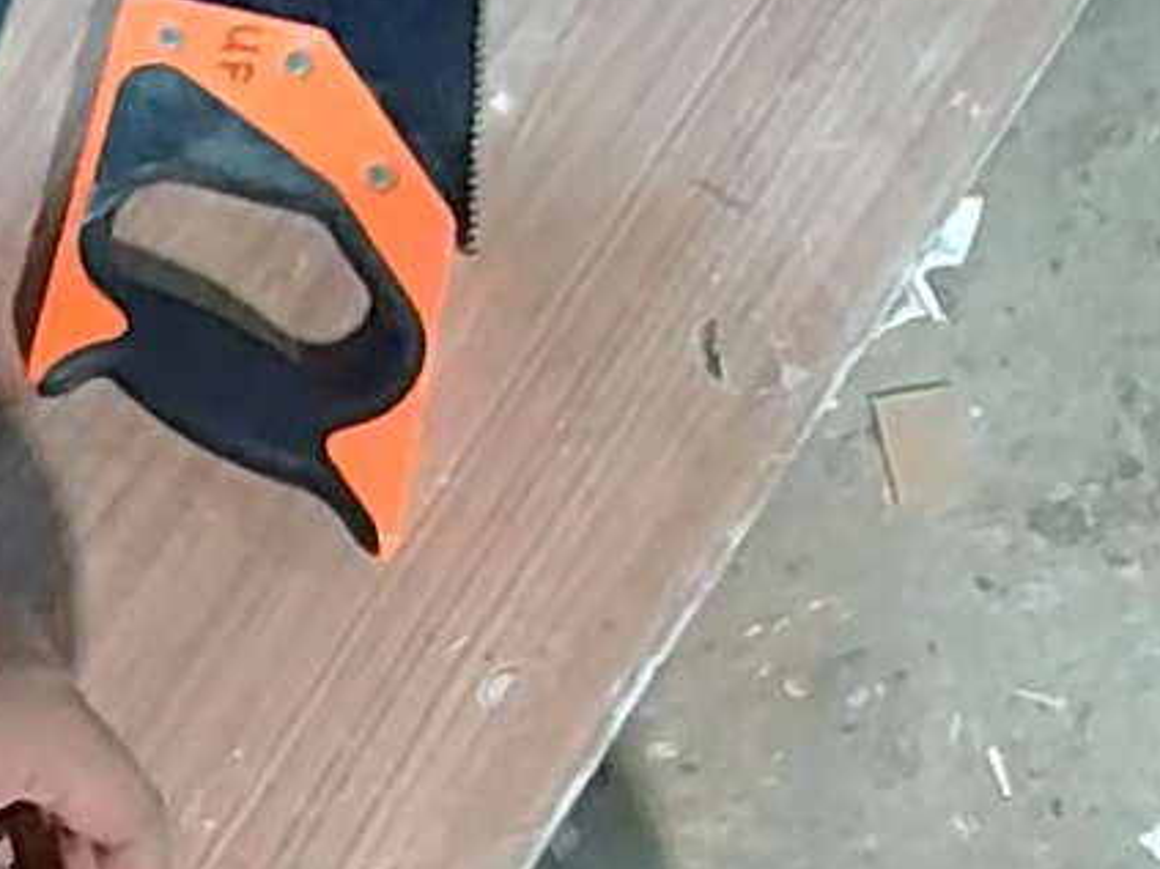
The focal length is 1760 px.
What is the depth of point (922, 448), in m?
1.28
